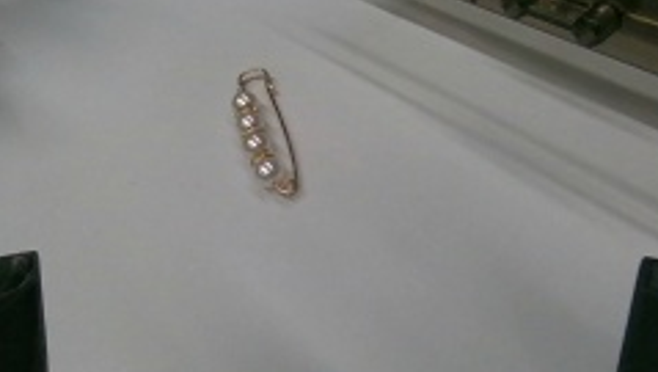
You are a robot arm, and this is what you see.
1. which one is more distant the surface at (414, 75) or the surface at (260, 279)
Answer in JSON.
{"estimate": "surface at (414, 75)"}
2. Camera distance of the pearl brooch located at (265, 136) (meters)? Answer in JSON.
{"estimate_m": 0.248}
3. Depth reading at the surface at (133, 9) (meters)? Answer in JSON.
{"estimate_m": 0.330}
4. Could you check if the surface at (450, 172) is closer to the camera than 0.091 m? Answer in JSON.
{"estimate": false}
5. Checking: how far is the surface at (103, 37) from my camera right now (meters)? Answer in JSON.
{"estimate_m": 0.318}
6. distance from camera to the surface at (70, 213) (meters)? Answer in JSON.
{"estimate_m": 0.238}
